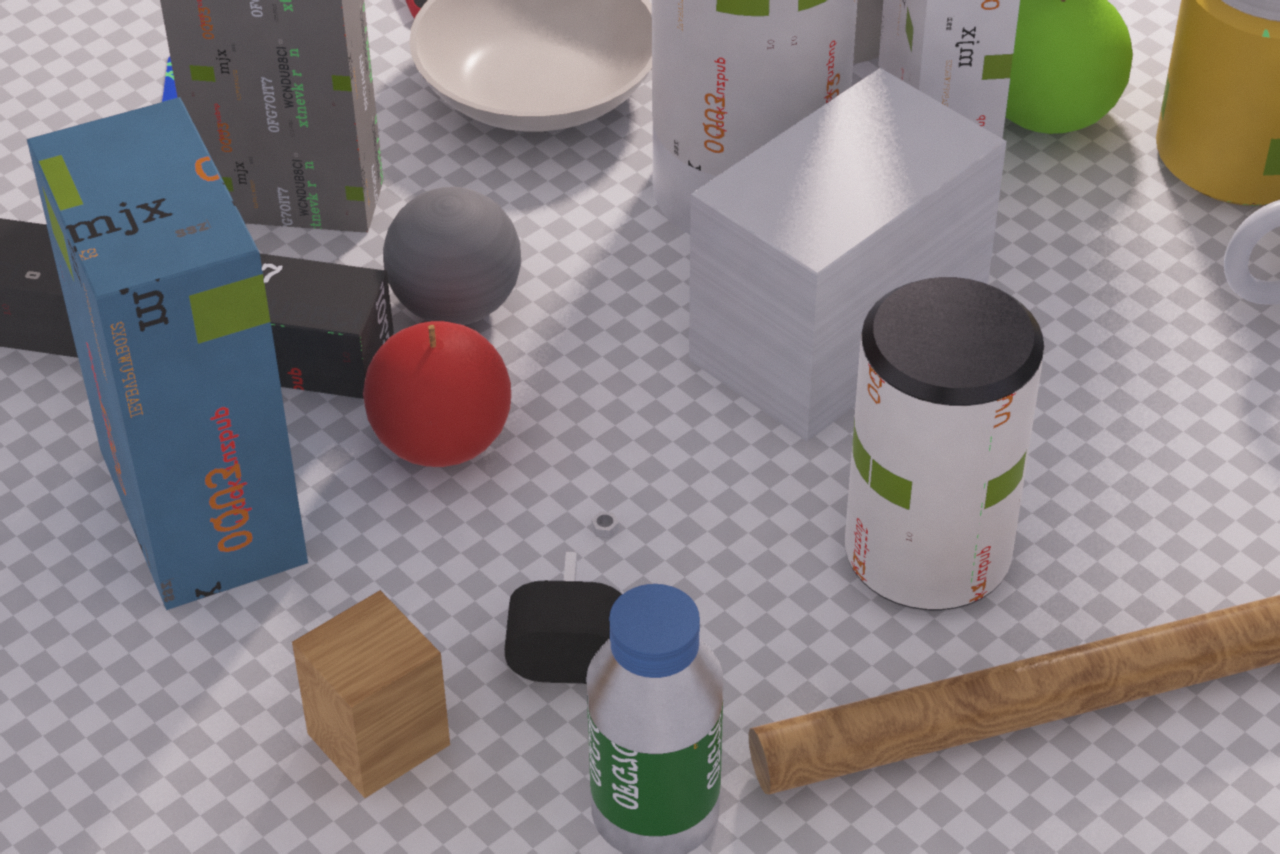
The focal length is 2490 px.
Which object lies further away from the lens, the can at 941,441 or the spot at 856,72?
spot at 856,72
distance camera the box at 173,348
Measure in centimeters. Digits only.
87.7
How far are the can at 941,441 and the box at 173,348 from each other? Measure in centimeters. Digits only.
27.5
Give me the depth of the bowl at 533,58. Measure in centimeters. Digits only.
120.1
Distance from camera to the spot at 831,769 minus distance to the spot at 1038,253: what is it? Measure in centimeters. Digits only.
-21.2
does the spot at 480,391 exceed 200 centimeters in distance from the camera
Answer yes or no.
No.
